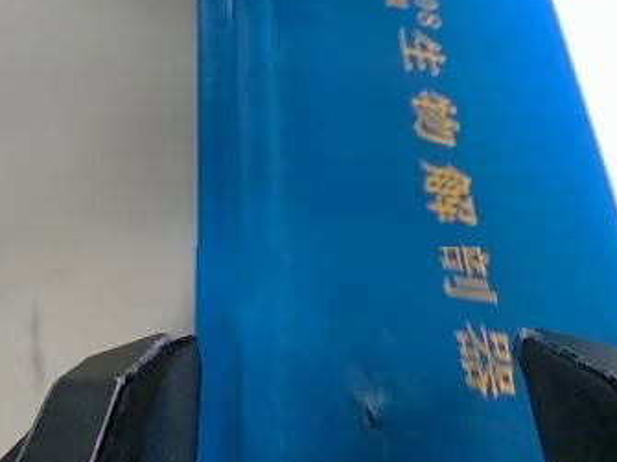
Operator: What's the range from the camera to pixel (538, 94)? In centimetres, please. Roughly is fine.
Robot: 16 centimetres
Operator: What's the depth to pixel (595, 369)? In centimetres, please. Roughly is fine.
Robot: 8 centimetres
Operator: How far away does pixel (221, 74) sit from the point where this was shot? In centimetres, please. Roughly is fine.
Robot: 14 centimetres
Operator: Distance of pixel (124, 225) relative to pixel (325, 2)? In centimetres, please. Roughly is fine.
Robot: 6 centimetres
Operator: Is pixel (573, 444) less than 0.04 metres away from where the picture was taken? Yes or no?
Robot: no
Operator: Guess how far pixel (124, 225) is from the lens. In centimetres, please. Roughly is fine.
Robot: 12 centimetres
